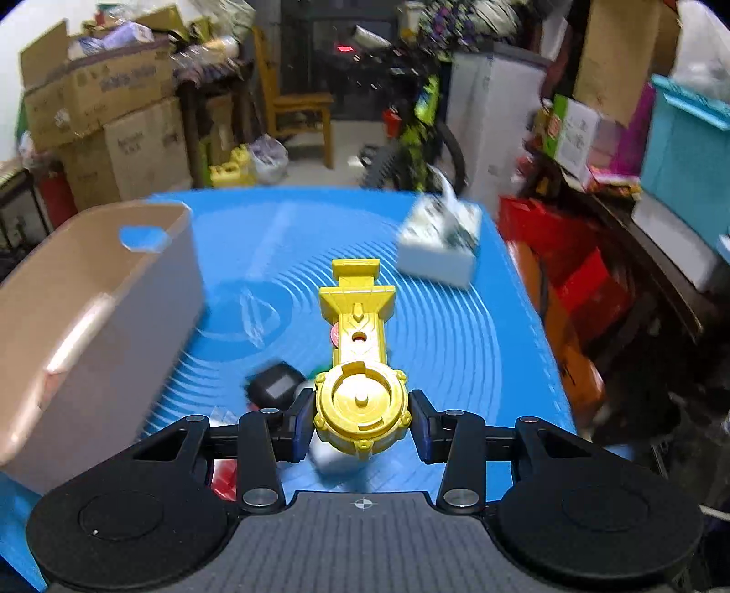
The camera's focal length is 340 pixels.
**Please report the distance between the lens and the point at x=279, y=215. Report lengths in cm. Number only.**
51.2

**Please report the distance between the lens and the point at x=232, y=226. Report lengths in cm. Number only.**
48.9

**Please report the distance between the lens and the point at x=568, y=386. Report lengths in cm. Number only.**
59.7

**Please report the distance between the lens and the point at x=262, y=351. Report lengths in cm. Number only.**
31.8

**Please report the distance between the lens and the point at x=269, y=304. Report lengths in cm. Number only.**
36.6

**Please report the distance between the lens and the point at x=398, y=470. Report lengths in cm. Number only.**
24.0

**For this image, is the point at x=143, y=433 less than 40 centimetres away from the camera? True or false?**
True

